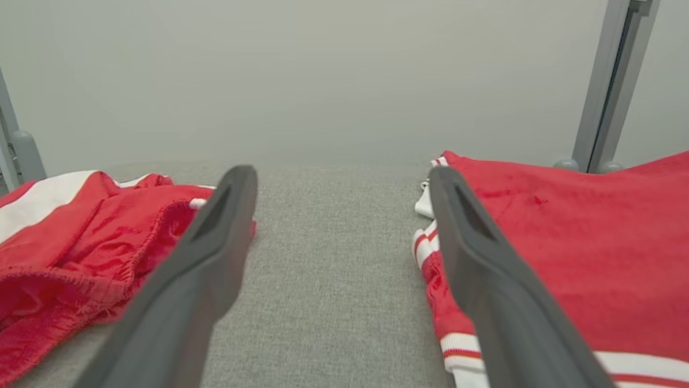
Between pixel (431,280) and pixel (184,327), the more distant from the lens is pixel (431,280).
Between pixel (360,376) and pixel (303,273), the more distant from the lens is pixel (303,273).
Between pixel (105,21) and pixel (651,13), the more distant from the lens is pixel (105,21).
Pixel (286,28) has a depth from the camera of 0.661 m.
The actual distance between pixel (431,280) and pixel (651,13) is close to 0.572 m.
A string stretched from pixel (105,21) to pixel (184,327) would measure 0.773 m.
